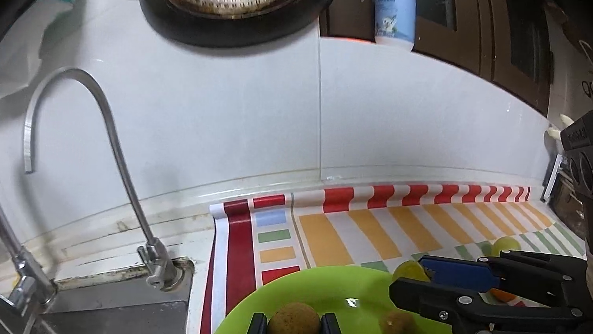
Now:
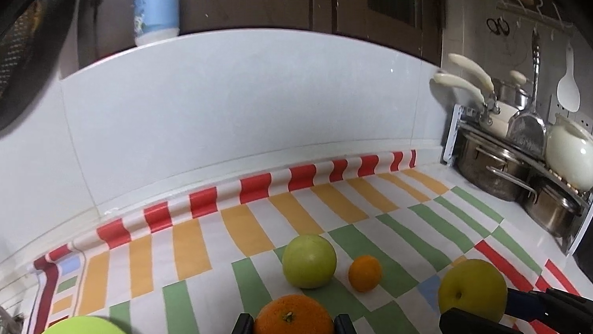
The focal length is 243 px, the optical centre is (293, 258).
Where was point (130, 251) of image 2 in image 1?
[353, 219]
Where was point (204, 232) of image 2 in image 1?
[418, 218]
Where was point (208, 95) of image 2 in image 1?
[434, 110]
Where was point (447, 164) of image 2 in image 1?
[545, 202]
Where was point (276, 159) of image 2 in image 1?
[458, 174]
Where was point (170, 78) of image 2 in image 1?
[414, 85]
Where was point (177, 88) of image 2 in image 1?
[416, 96]
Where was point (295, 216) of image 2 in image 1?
[475, 222]
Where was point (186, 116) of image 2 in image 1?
[417, 121]
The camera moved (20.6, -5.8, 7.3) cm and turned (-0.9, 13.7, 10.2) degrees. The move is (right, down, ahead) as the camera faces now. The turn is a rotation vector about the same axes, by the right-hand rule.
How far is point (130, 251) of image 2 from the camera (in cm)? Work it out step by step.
Same point in image 1: (353, 219)
Lens distortion: too large to triangulate
Estimated depth ≈ 26.6 cm
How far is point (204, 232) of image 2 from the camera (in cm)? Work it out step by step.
Same point in image 1: (418, 218)
Lens distortion: too large to triangulate
Estimated depth ≈ 29.0 cm
